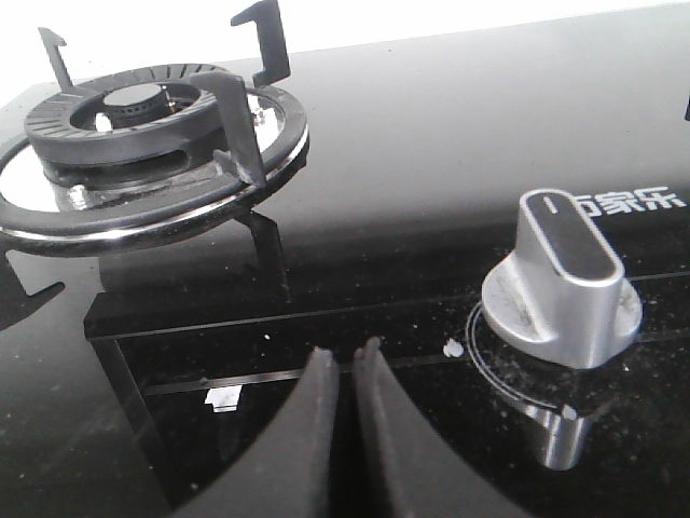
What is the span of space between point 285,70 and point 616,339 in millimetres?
277

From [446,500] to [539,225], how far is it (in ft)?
0.335

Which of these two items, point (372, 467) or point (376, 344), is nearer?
point (372, 467)

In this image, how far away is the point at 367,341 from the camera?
17.3cm

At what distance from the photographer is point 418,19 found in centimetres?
55.9

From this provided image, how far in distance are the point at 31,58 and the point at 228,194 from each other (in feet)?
1.361

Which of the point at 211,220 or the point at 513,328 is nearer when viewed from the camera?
the point at 513,328

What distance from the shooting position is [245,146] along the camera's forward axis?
240mm

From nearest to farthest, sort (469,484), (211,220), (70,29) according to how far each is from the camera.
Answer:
(469,484)
(211,220)
(70,29)

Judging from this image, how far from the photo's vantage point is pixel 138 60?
1.681 ft

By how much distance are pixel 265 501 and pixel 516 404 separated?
102 mm

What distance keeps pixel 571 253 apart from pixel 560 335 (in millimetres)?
22

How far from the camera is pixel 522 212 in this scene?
15.4cm

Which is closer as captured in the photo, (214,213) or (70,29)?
(214,213)

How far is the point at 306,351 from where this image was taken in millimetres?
173

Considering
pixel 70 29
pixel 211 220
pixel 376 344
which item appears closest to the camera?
pixel 376 344

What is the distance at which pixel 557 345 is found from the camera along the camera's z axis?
0.469ft

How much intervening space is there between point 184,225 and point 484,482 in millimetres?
213

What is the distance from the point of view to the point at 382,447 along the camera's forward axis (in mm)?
73

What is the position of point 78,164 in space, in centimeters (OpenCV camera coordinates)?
(-13.8, -3.7, 27.6)

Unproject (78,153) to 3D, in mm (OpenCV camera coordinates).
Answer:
(-136, -43, 273)

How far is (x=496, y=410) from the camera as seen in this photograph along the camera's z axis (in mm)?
144

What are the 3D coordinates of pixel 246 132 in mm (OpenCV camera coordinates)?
(-44, -46, 234)
